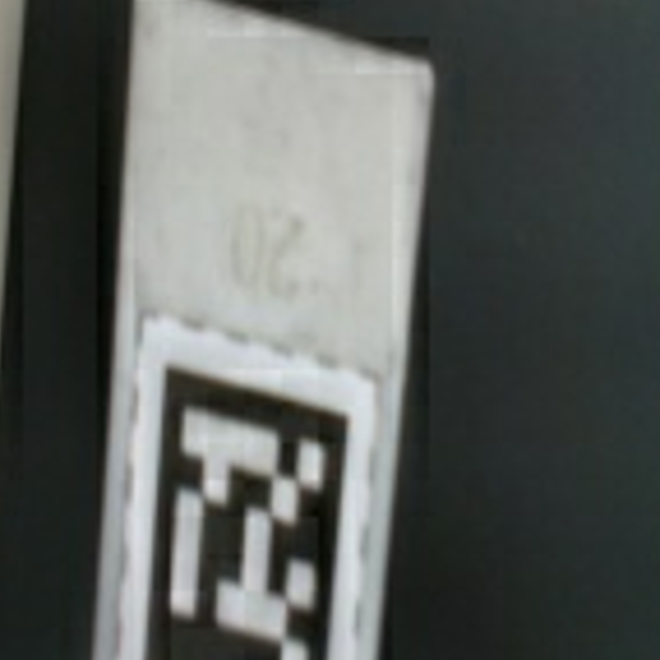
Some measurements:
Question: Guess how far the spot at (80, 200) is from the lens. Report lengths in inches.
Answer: 4.0 inches

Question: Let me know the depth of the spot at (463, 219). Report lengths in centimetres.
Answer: 10.5 centimetres

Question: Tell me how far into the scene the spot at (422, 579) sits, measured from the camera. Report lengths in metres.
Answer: 0.109 metres

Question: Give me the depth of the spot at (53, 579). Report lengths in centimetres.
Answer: 10.7 centimetres

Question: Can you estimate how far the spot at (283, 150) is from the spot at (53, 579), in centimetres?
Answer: 5.9 centimetres

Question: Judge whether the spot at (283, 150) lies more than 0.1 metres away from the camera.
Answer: nope

